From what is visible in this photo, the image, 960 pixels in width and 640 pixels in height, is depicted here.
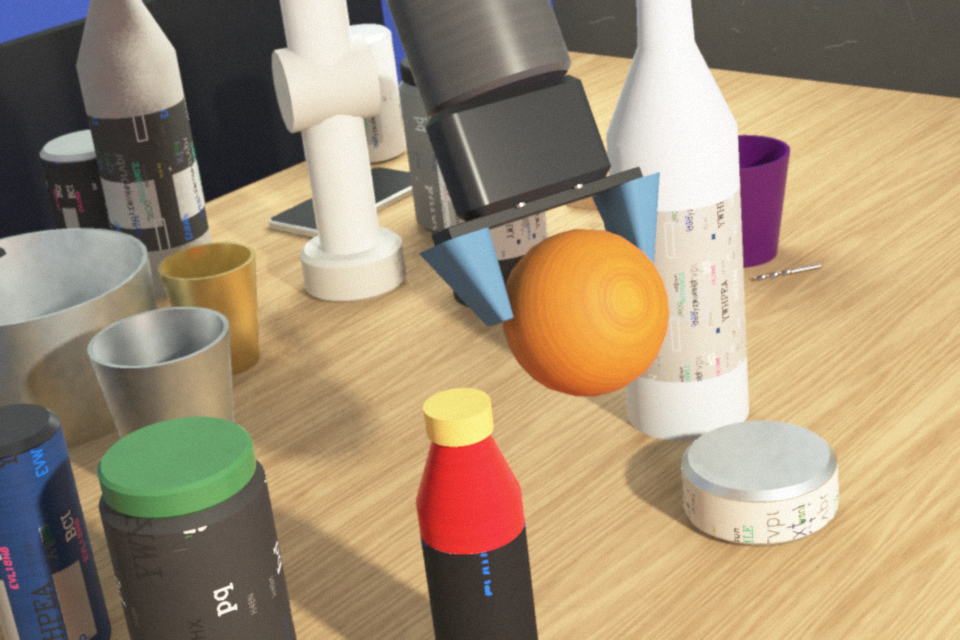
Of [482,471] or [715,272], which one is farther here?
[715,272]

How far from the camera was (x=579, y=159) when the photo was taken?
0.73 m

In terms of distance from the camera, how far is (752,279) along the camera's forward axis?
1.16 meters

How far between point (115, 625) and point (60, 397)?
0.736ft

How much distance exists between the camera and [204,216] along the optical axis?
126.1 centimetres

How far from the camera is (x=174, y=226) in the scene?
1.23 m

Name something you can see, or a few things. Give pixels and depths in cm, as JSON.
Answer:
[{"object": "jar", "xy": [193, 534], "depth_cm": 69.3}, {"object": "can", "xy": [760, 483], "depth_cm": 83.5}]

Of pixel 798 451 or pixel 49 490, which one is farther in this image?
pixel 798 451

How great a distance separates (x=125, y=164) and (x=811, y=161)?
0.59 m

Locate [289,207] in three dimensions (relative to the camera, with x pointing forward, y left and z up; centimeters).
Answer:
(141.6, 17.2, 10.2)

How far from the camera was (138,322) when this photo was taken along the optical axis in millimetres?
959

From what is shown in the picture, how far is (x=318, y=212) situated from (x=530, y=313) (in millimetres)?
521

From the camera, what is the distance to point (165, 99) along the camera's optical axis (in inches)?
47.27

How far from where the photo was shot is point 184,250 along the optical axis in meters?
1.12

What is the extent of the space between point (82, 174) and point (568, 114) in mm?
637

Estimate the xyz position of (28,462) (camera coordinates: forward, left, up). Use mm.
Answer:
(756, 218, -69)

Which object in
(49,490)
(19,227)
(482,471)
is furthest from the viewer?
(19,227)

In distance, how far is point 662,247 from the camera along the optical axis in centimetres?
90.4
